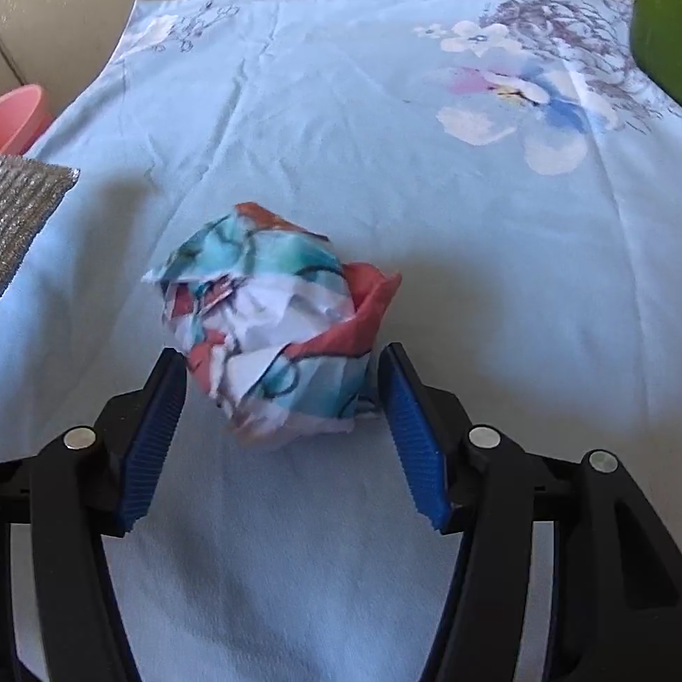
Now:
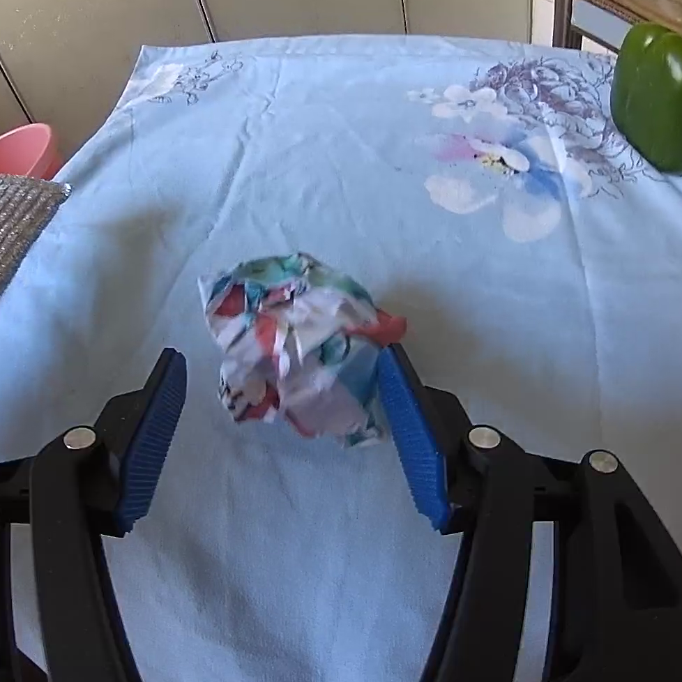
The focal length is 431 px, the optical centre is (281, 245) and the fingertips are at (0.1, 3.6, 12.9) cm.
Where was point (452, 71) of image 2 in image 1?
[460, 7]
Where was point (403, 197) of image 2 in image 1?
[415, 131]
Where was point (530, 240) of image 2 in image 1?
[555, 173]
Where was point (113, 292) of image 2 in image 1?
[100, 244]
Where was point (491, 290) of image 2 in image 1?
[518, 226]
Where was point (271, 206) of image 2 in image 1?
[270, 144]
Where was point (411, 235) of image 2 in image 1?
[426, 169]
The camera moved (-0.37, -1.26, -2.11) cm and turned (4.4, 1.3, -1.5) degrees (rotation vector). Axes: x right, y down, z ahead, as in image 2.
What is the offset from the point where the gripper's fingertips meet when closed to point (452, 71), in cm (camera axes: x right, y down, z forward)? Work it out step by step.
Match in image 1: (460, 7)
Lens distortion: too large to triangulate
Depth by eye: about 27.6 cm
Right of the camera: about 12.4 cm
Down from the camera: about -12.6 cm
Offset = (right, down, depth) - fingertips = (12.4, -12.6, 27.6) - (0.1, 3.6, 12.9) = (12.3, -16.2, 14.7) cm
Is that point where the fingertips would close? no
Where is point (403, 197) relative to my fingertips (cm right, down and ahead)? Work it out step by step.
Match in image 1: (415, 131)
Lens distortion: too large to triangulate
Depth by eye: about 21.6 cm
Right of the camera: about 6.3 cm
Down from the camera: about -2.5 cm
Offset = (right, down, depth) - fingertips = (6.3, -2.5, 21.6) - (0.1, 3.6, 12.9) = (6.2, -6.1, 8.7) cm
Is that point where the fingertips would close? no
